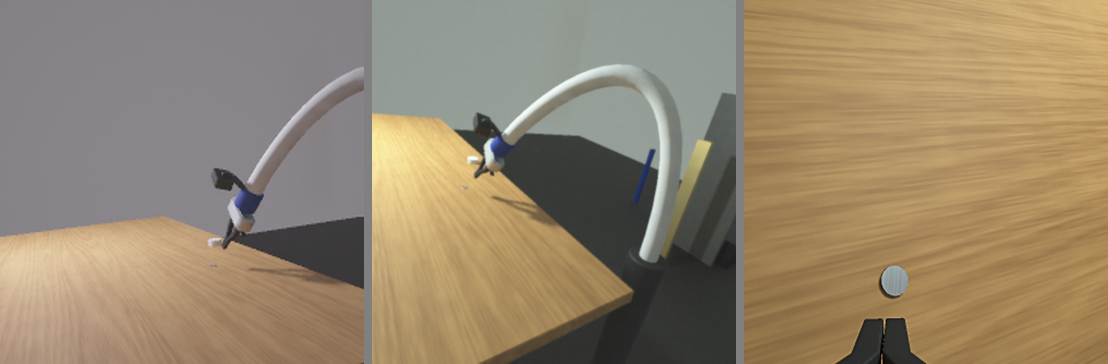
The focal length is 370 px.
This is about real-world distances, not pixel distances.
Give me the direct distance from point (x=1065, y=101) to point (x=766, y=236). 0.294 m
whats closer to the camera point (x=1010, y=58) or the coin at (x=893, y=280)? the coin at (x=893, y=280)
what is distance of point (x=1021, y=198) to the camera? 0.295 m
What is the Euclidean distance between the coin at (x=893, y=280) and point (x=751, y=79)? 0.148 m
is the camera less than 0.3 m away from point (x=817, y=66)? yes
